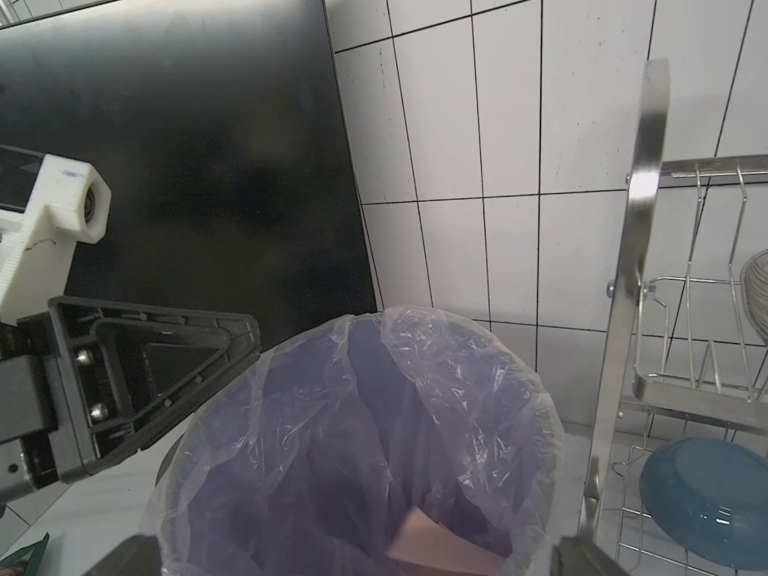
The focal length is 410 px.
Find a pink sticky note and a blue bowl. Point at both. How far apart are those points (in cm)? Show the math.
Pink sticky note: pixel (417, 532), depth ≈ 40.5 cm
Blue bowl: pixel (722, 502), depth ≈ 34.7 cm
Difference across the image ≈ 25.6 cm
Depth difference = 40.5 - 34.7 = 5.8 cm
Total distance = √(difference across the image² + depth difference²) = √(25.6² + 5.8²) = 26.2 cm
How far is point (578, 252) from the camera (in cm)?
44.9
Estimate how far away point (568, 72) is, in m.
0.36
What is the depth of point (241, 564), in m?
0.29
